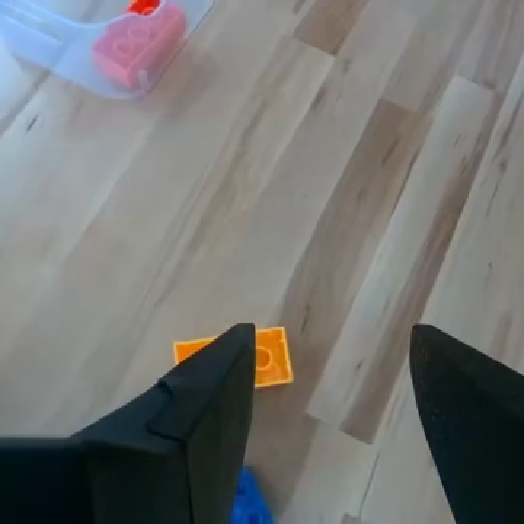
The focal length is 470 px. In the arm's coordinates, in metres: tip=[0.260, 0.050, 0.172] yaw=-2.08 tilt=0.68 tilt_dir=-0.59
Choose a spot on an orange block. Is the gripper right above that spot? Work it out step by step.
Orange block: pixel (272, 357)
Where the gripper would land: (295, 396)
Gap right in the image ≈ -0.014 m
Gap up in the image ≈ 0.019 m
Image right, in the arm's axes = (cos(yaw), sin(yaw)) = (cos(-2.08), sin(-2.08)) = (-0.487, -0.873)
Image up, in the arm's axes = (-sin(yaw), cos(yaw)) = (0.873, -0.487)
Move = gap right × image right + gap up × image up = -0.014 × (-0.487, -0.873) + 0.019 × (0.873, -0.487) = (0.023, 0.003) m
Goal = tip + move = (0.260, 0.050) + (0.023, 0.003) = (0.283, 0.053) m
Length of the move = √(0.023² + 0.003²) = 0.023 m
Lined up (within 0.02 m)? 0.023 ≥ 0.02, so no
